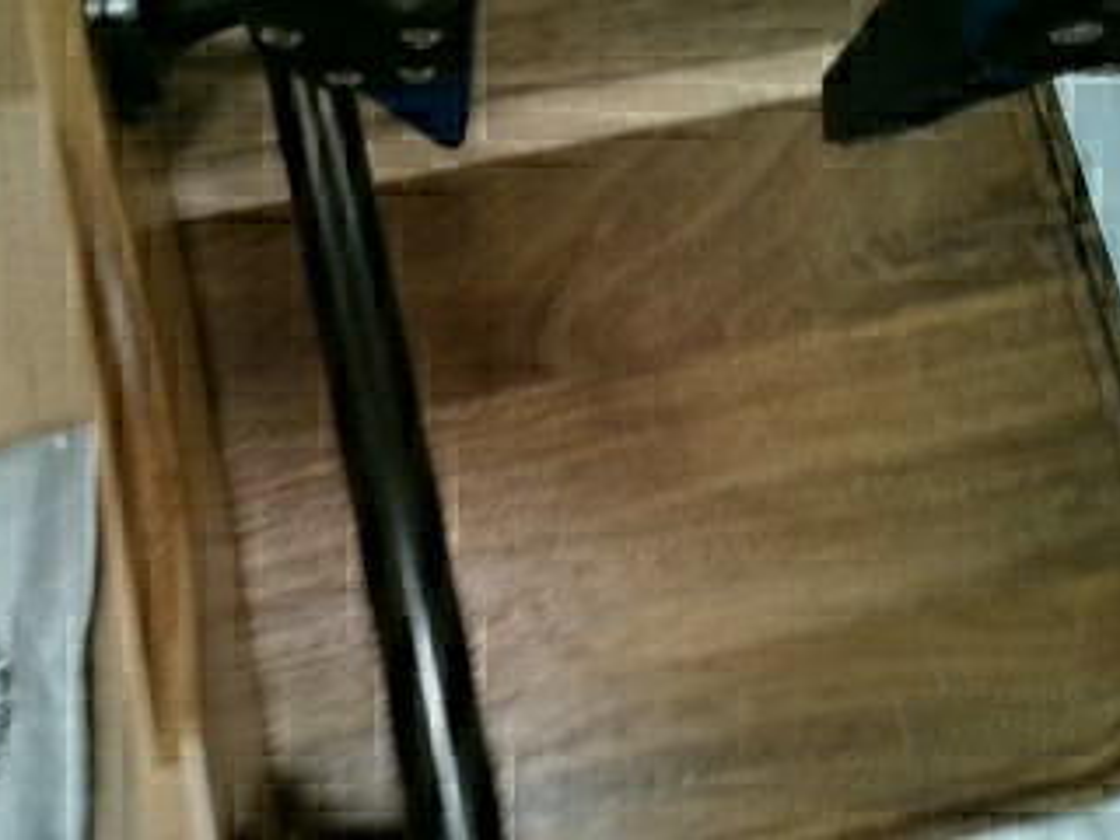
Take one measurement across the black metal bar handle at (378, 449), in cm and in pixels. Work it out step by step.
Real size ~ 1.9 cm
Edges: (345, 456), (424, 441)
Apparent size = sqrt((424 - 345)**2 + (456 - 441)**2) = 80 px
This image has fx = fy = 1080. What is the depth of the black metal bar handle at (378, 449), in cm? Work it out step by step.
Distance from the camera = focal length * real size / apparent size = 1080 * 1.9 / 80 = 25.6 cm
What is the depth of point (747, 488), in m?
0.325
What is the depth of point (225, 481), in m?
0.322
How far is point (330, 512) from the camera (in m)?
0.321
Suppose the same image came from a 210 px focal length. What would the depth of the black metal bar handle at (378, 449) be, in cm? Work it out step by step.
Distance from the camera = focal length * real size / apparent size = 210 * 1.9 / 80 = 5.0 cm
